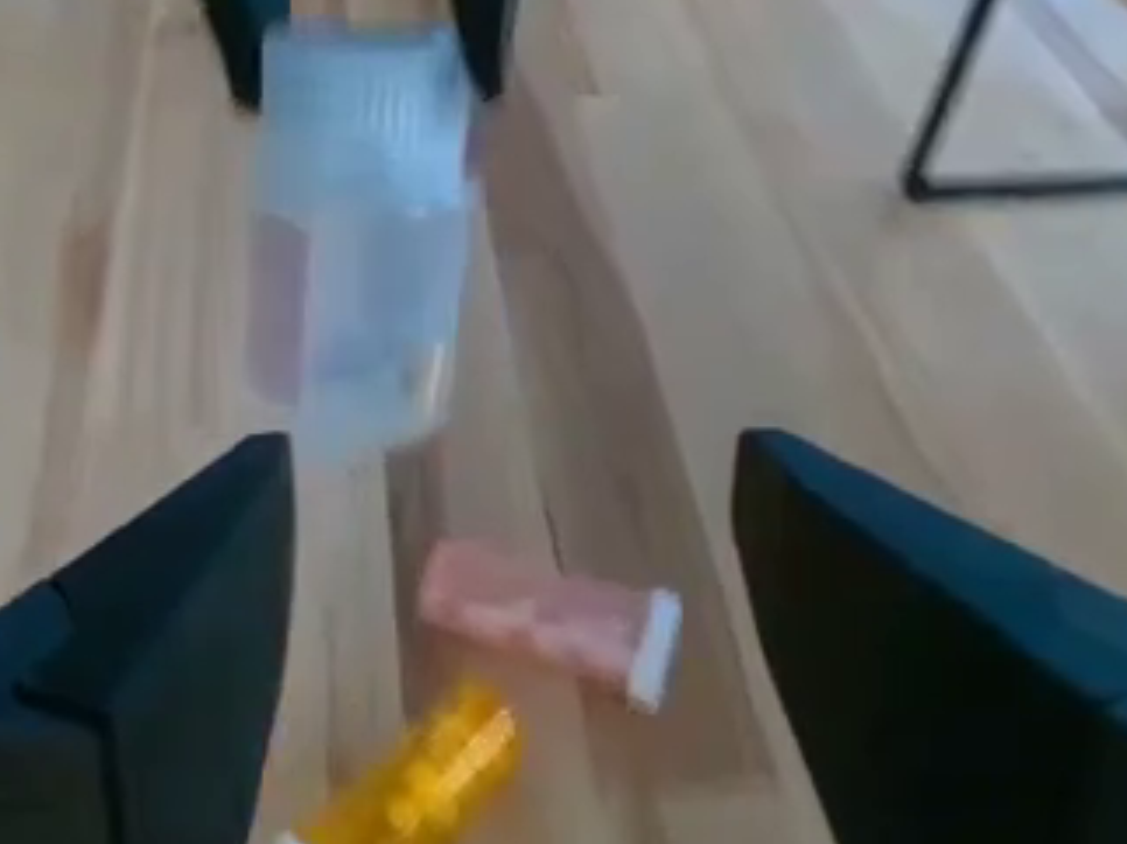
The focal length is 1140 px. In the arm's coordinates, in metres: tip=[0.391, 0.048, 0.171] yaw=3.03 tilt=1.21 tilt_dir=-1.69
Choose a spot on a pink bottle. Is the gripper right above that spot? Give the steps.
Pink bottle: at (593, 628)
Spot straight below the gripper: below the picture
Offset right in the picture: about 0.032 m
Offset up in the picture: about 0.082 m
Picture right, in the arm's axes = (cos(yaw), sin(yaw)) = (cos(3.03), sin(3.03)) = (-0.994, 0.111)
Picture up, in the arm's axes = (-sin(yaw), cos(yaw)) = (-0.111, -0.994)
Move = offset right * picture right + offset up * picture up = 0.032 * (-0.994, 0.111) + 0.082 * (-0.111, -0.994) = (-0.041, -0.078) m
Target = tip + move = (0.391, 0.048) + (-0.041, -0.078) = (0.350, -0.030) m
Distance to move = sqrt((-0.041)^2 + (-0.078)^2) = 0.088 m
Lined up (within 0.02 m)? 0.088 >= 0.02, so no
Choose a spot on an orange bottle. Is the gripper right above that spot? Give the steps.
Orange bottle: at (397, 800)
Spot straight below the gripper: below the picture
Offset right in the picture: about -0.014 m
Offset up in the picture: about 0.042 m
Picture right, in the arm's axes = (cos(yaw), sin(yaw)) = (cos(3.03), sin(3.03)) = (-0.994, 0.111)
Picture up, in the arm's axes = (-sin(yaw), cos(yaw)) = (-0.111, -0.994)
Move = offset right * picture right + offset up * picture up = -0.014 * (-0.994, 0.111) + 0.042 * (-0.111, -0.994) = (0.009, -0.043) m
Target = tip + move = (0.391, 0.048) + (0.009, -0.043) = (0.400, 0.005) m
Distance to move = sqrt(0.009^2 + (-0.043)^2) = 0.044 m
Lined up (within 0.02 m)? 0.044 >= 0.02, so no
